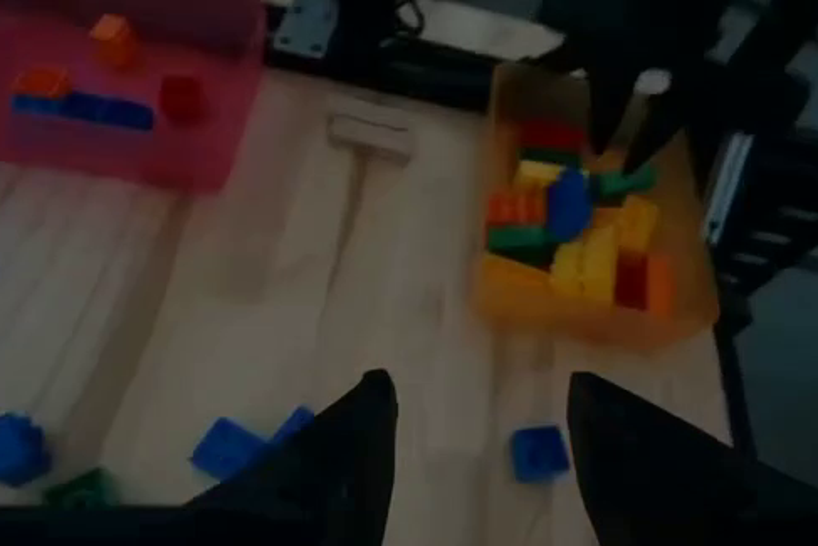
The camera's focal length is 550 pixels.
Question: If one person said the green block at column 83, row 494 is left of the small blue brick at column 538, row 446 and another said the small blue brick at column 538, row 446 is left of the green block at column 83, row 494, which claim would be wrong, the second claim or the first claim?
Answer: the second claim

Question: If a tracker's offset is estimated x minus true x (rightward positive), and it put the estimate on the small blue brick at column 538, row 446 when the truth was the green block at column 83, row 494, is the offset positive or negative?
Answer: positive

